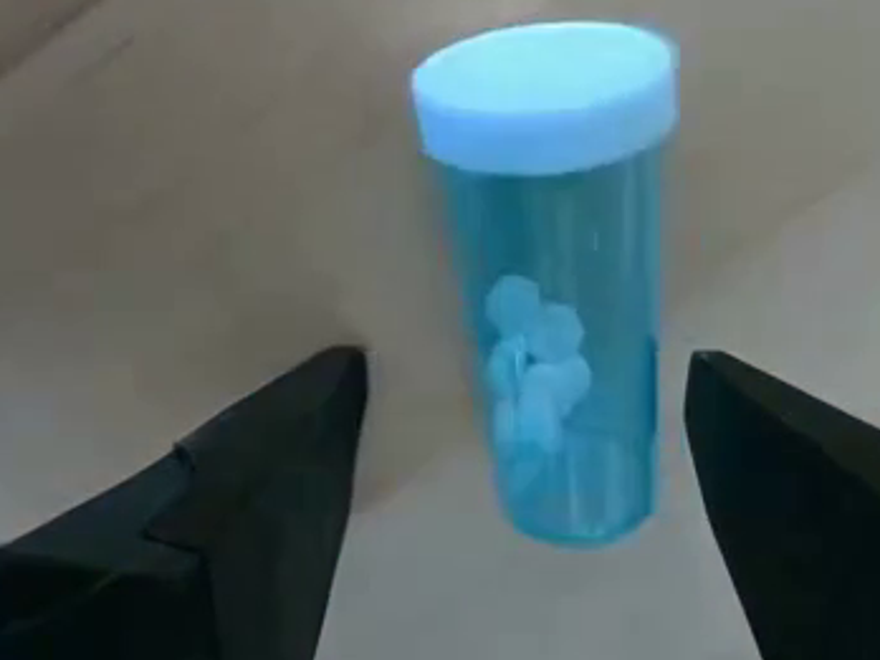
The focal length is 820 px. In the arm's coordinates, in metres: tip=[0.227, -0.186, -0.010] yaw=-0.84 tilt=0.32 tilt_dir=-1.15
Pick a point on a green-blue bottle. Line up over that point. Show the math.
Green-blue bottle: pixel (550, 314)
Where the gripper would land: (522, 365)
Error right in the picture ≈ 0.004 m
Error up in the picture ≈ 0.007 m
Picture right, in the arm's axes = (cos(yaw), sin(yaw)) = (cos(-0.84), sin(-0.84)) = (0.667, -0.745)
Picture up, in the arm's axes = (-sin(yaw), cos(yaw)) = (0.745, 0.667)
Move = error right × picture right + error up × picture up = 0.004 × (0.667, -0.745) + 0.007 × (0.745, 0.667) = (0.008, 0.002) m
New position = tip + move = (0.227, -0.186) + (0.008, 0.002) = (0.235, -0.184) m
Length of the move = √(0.008² + 0.002²) = 0.008 m
Lined up to begin with (within 0.02 m)? 0.008 < 0.02, so yes
